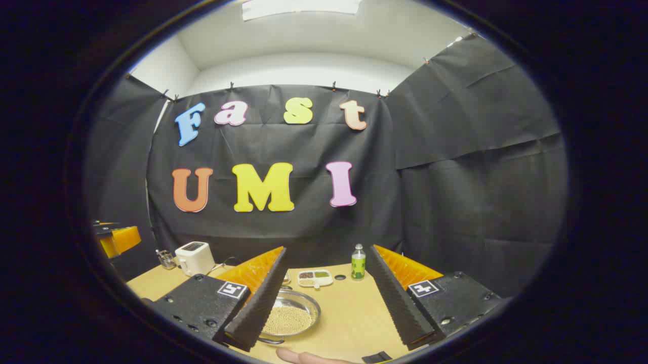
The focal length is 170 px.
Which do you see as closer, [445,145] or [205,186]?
[445,145]

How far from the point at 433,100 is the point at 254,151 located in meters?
1.11

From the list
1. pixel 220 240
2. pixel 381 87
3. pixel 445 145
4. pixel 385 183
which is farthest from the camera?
pixel 381 87

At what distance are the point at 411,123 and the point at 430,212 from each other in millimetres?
627

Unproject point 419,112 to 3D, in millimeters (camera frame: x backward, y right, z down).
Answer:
(-780, 574, -506)

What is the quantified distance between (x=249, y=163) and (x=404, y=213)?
1.04 metres

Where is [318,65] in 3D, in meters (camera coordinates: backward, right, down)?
(-1.207, -0.066, -1.367)

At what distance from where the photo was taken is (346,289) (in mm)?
551

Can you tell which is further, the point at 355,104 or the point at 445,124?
the point at 355,104

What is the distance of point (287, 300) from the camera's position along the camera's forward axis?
17.92 inches

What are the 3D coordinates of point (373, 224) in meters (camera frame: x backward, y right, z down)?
(-0.991, 0.309, 0.282)

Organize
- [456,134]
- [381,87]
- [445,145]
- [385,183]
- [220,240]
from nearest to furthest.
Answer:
[456,134], [445,145], [220,240], [385,183], [381,87]

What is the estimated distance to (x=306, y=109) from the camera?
103.5 cm

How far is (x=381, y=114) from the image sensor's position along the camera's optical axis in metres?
1.10

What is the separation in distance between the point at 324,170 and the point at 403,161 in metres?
0.53

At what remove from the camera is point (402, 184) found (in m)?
1.00

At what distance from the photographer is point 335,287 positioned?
573 mm

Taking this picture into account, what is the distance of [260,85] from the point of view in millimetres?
964

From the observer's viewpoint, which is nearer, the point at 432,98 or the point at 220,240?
the point at 432,98

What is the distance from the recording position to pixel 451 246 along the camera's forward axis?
1.870 feet

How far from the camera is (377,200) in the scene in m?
1.01

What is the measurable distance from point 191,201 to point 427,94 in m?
1.61

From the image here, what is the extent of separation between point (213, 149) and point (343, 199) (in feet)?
2.94
